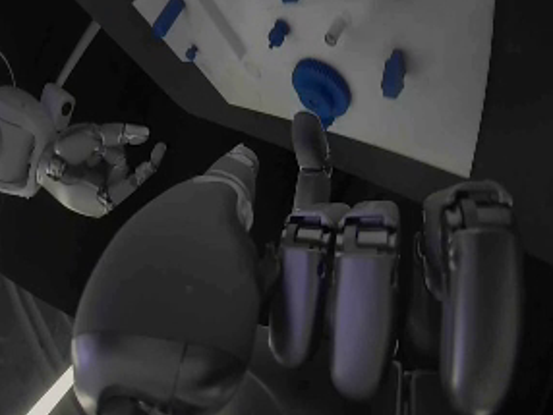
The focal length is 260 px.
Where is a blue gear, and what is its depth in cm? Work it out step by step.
Location: (321, 89)
Edges: (297, 63), (343, 113)
Span in pixels = √((343 - 297)² + (113 - 63)²) = 68 px
True span ≈ 6.0 cm
Depth = focal length × true span / span in pixels = 260 × 6.0 / 68 = 22.9 cm
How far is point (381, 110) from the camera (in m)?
0.23
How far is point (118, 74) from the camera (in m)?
1.33
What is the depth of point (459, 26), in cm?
11.6
